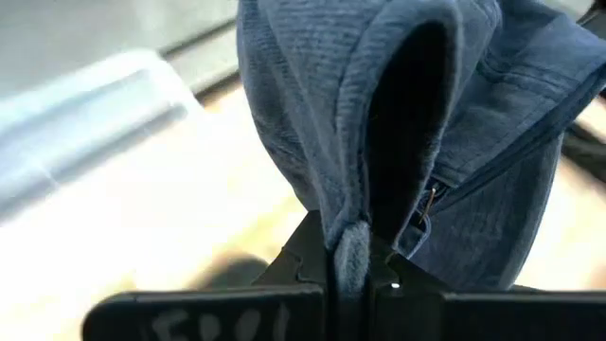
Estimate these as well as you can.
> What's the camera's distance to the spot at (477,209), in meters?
0.161
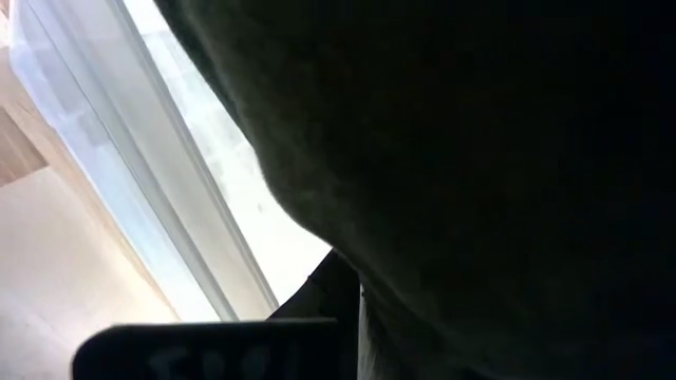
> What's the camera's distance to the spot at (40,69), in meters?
0.165
